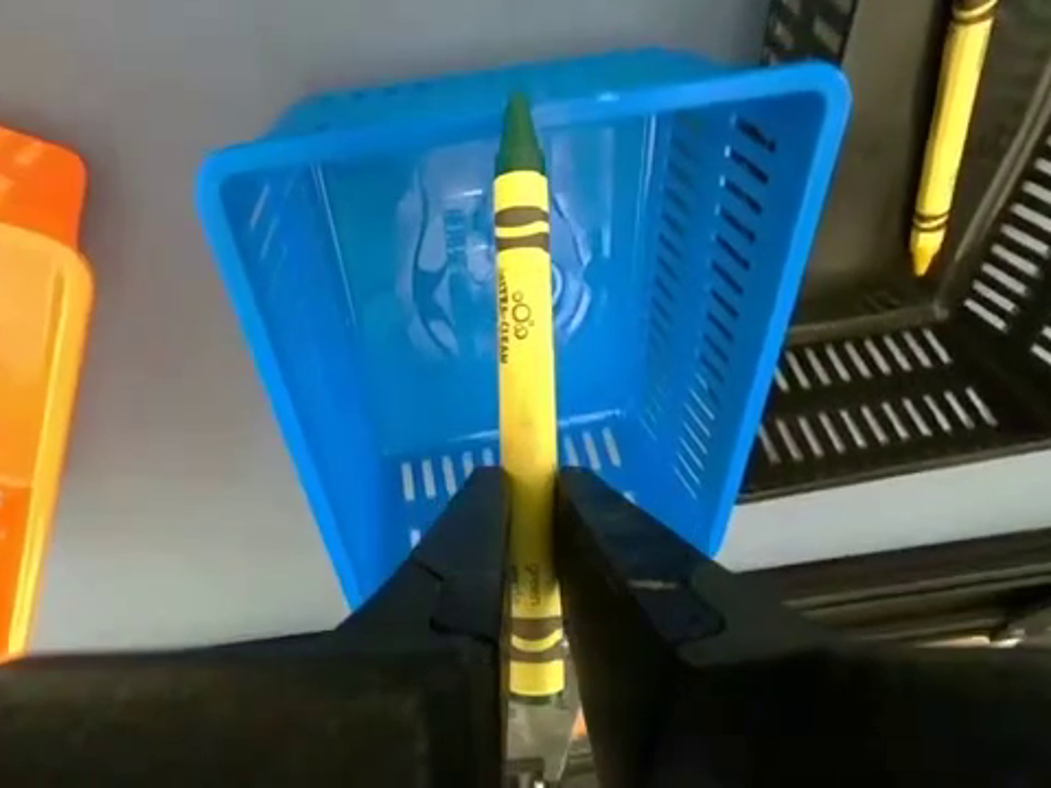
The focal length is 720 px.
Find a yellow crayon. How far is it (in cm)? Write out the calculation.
Pixel: (520, 184)
Edges: (517, 97), (536, 698)
Span in pixels = √((536 - 517)² + (698 - 97)²) = 601 px
Actual span ≈ 9.0 cm
Distance = focal length · actual span / span in pixels = 720 · 9.0 / 601 = 10.8 cm
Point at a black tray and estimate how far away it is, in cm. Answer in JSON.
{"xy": [957, 368], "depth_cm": 22.9}
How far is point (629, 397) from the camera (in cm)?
24.2
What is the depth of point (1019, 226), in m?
0.209
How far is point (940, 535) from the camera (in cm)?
34.2
